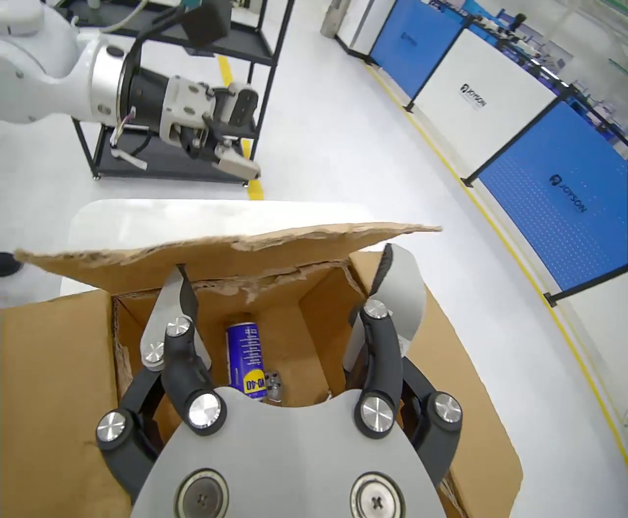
**So how far away from us is the spot at (377, 155) in this picture? Report lengths in feet.**
Approx. 7.0 feet

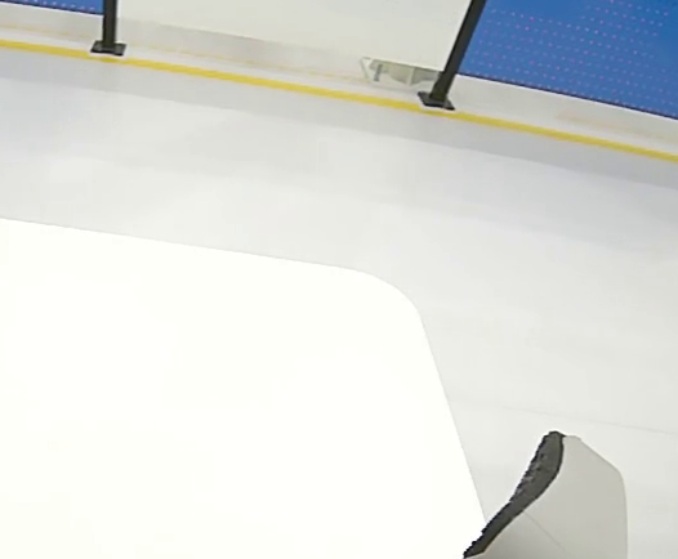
**So how far away from us is the spot at (291, 28) in this picture? Report lengths in feet.**
Approx. 8.9 feet

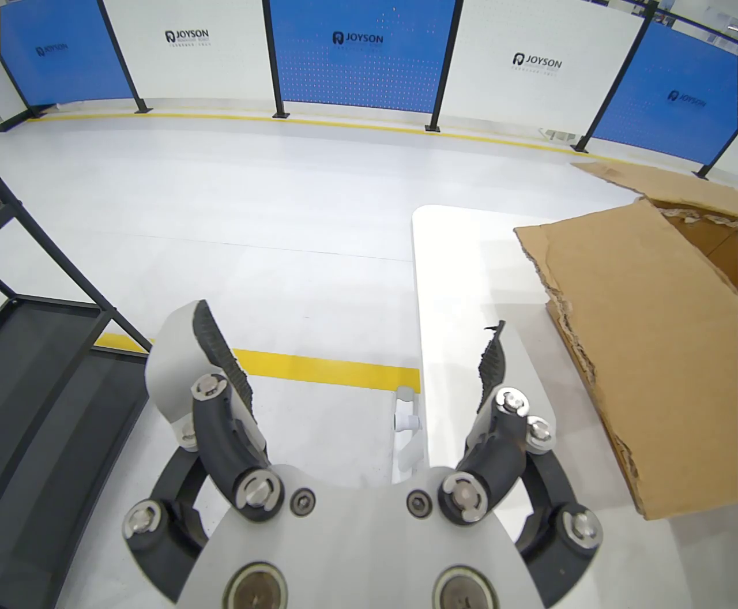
**So how far away from us is the spot at (292, 316) in this picture? Report lengths in feet.**
Approx. 3.8 feet

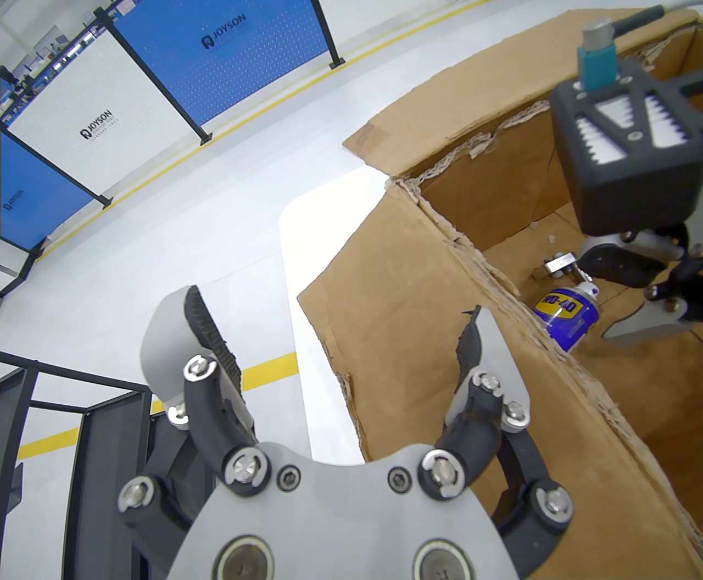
**So how far away from us is the spot at (240, 225) in this picture? Report lengths in feet.**
Approx. 5.4 feet

